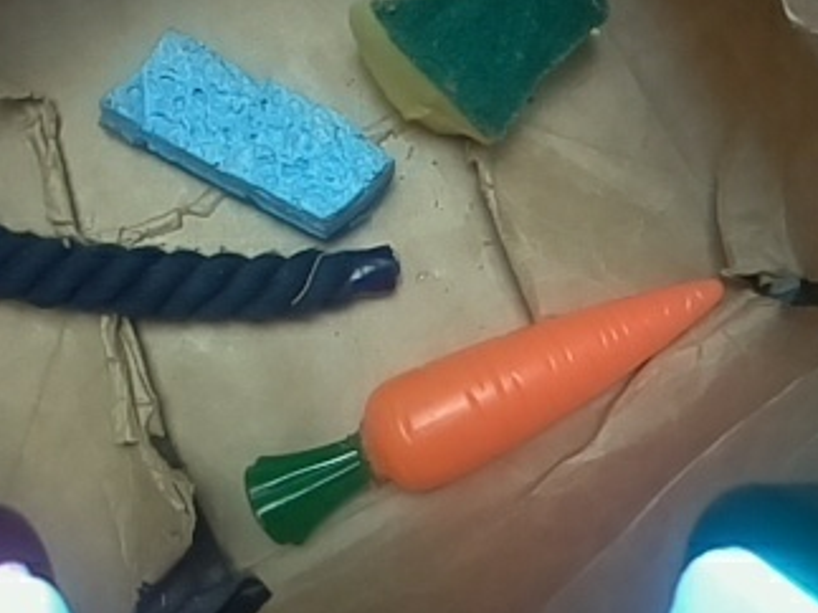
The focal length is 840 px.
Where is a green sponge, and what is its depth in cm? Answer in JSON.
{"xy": [492, 31], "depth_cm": 19.4}
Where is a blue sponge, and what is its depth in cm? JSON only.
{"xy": [249, 127], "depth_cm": 20.6}
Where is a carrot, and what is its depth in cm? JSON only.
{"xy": [522, 388], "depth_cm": 20.4}
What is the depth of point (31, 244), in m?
0.202
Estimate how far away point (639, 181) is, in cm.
22.8
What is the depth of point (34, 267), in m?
0.202
